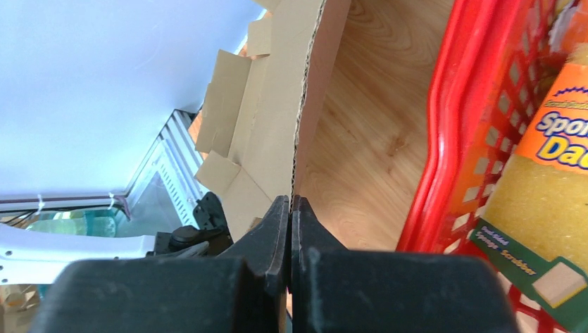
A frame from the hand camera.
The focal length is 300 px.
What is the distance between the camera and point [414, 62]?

about 36 cm

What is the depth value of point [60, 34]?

about 42 cm

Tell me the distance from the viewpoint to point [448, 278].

about 3 cm

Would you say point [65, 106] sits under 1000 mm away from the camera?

yes

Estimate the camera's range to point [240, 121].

about 52 cm

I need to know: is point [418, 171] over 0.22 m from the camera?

yes

